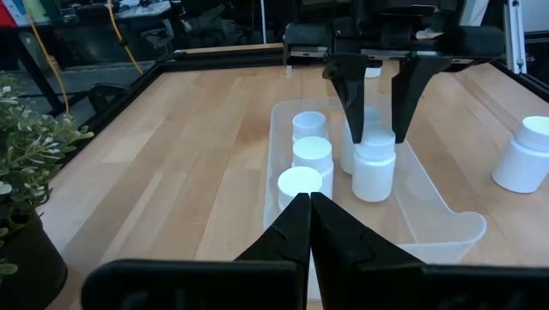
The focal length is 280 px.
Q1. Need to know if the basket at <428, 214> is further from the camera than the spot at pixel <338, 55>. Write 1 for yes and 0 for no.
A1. 1

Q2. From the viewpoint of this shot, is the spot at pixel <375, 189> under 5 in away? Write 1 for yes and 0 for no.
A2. 0

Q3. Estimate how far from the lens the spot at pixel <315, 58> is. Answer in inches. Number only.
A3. 10.5

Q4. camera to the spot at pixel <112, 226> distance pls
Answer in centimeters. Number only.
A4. 30.1

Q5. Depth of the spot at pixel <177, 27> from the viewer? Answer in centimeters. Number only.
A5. 218.4

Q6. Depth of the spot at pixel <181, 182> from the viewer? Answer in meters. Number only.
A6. 0.347

